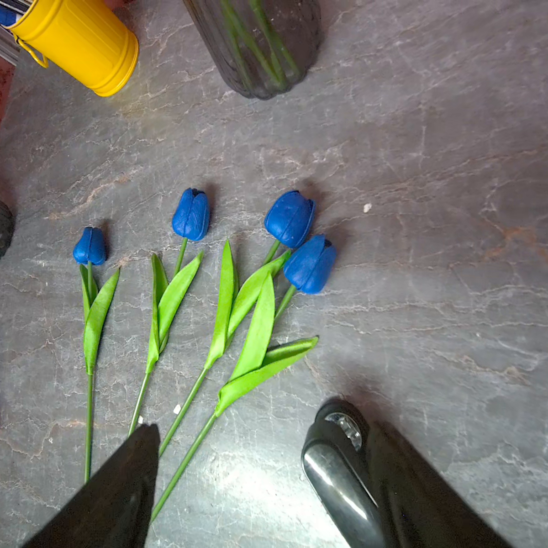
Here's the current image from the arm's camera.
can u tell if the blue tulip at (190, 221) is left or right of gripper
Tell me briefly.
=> The blue tulip at (190, 221) lies to the gripper's left.
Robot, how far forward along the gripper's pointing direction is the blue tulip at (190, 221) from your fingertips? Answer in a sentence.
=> Measured along the approach axis, the fingertips are short of the blue tulip at (190, 221) by 21.1cm.
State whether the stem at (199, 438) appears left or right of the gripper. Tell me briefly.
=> The stem at (199, 438) lies to the gripper's left.
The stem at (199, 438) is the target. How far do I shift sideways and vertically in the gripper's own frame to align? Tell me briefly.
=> It's 5.4cm to the left and 15.7cm down.
